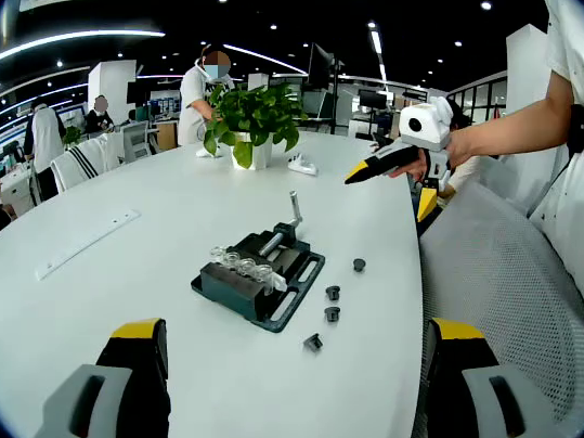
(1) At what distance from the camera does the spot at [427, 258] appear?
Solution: 0.363 meters
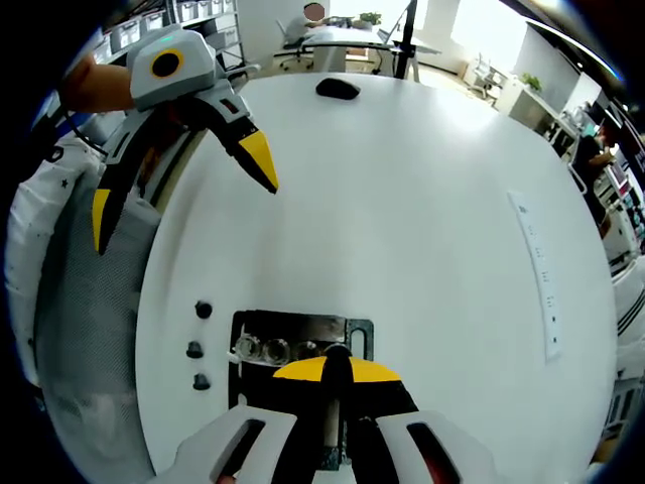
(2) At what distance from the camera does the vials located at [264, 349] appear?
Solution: 0.141 meters
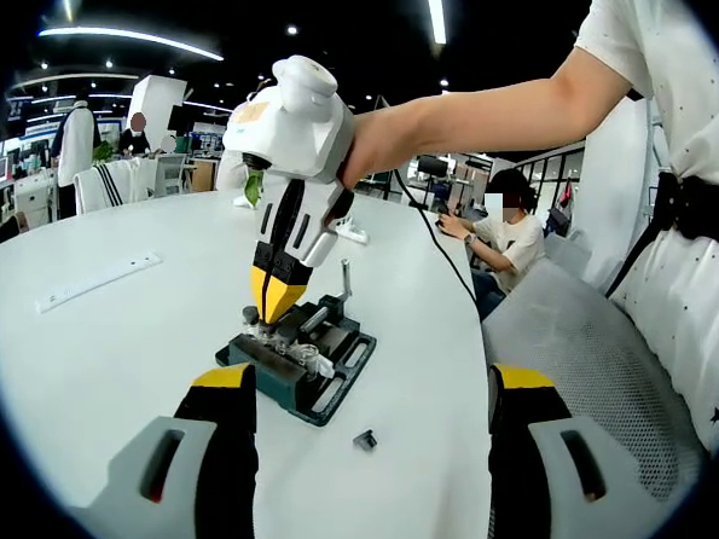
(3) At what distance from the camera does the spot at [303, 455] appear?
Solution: 0.163 meters
